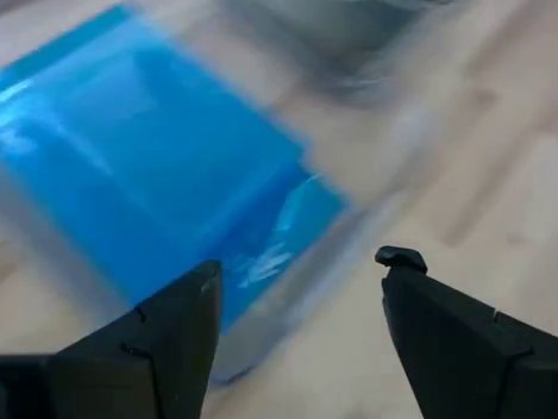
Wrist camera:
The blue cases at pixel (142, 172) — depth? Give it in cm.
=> 23.0
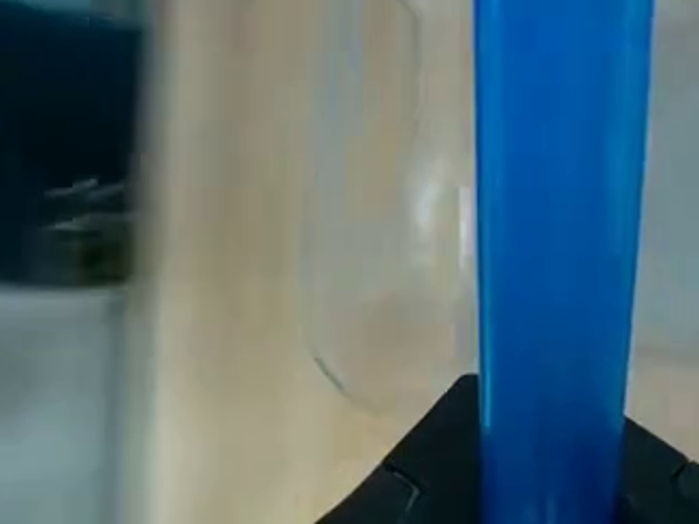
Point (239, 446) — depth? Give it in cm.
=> 35.7
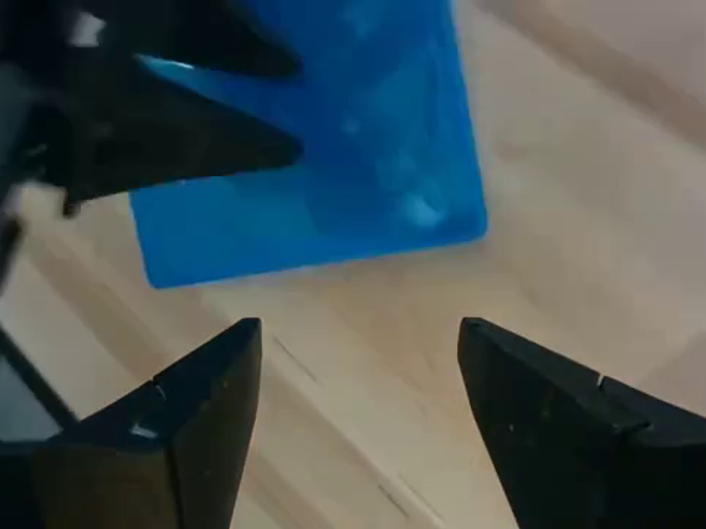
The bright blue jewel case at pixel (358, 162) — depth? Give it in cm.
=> 19.7
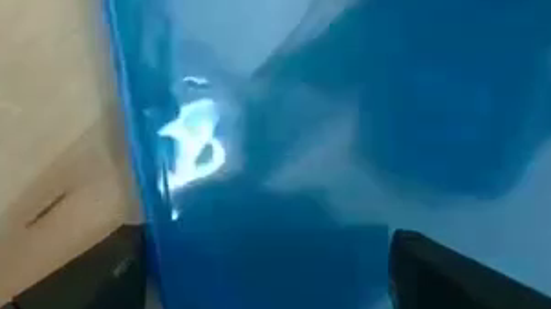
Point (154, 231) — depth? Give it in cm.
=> 10.8
